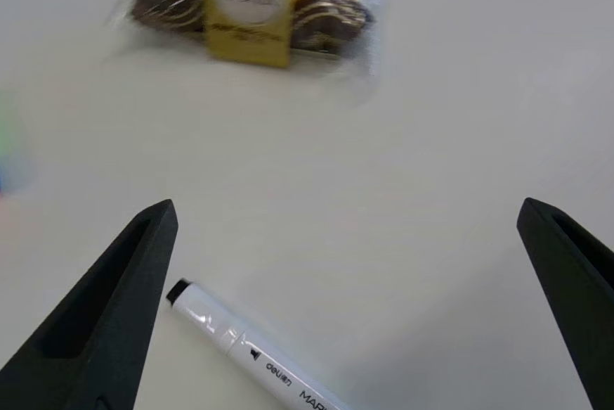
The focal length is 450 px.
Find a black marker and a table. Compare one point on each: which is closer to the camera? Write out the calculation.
Black marker: at (284, 382), depth ≈ 18.2 cm
Table: at (424, 150), depth ≈ 21.9 cm
Comparison: 18.2 < 21.9
Closer to the camera: black marker
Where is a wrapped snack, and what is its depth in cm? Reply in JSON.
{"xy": [256, 10], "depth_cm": 21.2}
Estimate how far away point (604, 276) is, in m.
0.09
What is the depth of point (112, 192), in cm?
21.7
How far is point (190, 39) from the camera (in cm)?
23.6
